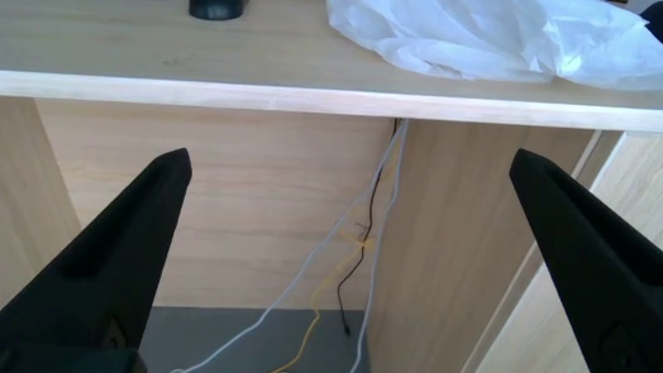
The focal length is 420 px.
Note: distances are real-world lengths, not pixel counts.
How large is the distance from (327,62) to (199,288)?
1002 mm

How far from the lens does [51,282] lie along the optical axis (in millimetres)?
74

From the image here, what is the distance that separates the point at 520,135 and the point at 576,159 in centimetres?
9.0

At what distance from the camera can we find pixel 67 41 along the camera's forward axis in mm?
323

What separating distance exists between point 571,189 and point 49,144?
98.4 cm

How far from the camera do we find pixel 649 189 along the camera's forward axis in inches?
14.51

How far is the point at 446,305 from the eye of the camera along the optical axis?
0.65 metres

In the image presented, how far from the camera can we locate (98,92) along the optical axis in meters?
0.28

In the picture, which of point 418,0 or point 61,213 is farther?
point 61,213

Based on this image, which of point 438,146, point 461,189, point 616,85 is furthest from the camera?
point 438,146

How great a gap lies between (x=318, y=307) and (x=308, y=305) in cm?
3.2

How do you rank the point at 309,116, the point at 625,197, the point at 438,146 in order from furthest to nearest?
the point at 309,116
the point at 438,146
the point at 625,197

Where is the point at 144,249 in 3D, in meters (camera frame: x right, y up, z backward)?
(-0.044, -0.015, -0.094)

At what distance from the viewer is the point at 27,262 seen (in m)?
0.81

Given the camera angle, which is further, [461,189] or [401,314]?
[401,314]

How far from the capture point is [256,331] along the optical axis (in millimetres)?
1166

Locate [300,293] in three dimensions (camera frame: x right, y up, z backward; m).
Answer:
(-0.091, -0.310, -1.179)

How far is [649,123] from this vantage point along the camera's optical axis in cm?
31.7

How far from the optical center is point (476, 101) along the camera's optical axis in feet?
0.98

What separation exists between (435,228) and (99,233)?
643 millimetres

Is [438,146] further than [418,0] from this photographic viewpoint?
Yes

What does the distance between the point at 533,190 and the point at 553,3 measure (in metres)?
0.18

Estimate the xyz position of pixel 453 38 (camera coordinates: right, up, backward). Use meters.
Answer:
(0.093, 0.113, -0.311)
